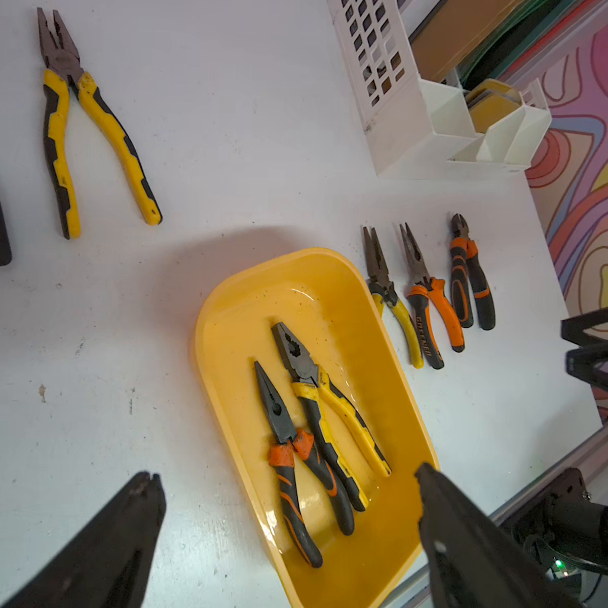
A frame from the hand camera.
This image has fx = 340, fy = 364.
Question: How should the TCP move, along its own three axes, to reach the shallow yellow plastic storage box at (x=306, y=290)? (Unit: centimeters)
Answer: 2.2 centimeters right, 5.8 centimeters down, 24.4 centimeters forward.

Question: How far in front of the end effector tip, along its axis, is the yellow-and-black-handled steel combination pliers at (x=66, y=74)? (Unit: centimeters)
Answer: About 25.0 centimeters.

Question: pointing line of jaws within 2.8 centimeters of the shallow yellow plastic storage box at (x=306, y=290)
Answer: No.

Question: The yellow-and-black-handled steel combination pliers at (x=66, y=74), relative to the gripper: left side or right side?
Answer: Left.

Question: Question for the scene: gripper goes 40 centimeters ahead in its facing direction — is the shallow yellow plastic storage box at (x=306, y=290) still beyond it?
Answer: No.

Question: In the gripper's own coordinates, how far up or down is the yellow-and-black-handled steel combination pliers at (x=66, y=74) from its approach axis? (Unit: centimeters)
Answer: 11.5 centimeters up.

